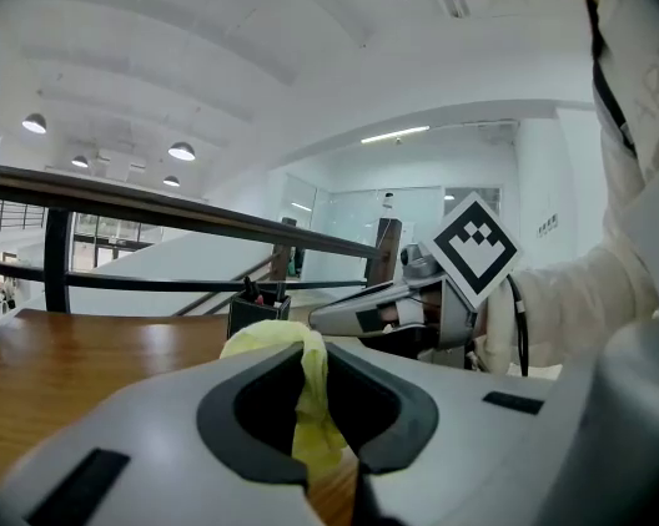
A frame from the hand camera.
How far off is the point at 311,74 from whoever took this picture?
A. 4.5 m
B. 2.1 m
B
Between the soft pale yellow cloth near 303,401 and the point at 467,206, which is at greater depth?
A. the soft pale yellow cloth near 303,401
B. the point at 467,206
B
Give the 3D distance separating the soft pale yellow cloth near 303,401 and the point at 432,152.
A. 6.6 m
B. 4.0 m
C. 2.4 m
B
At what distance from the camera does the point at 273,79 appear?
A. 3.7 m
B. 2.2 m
B
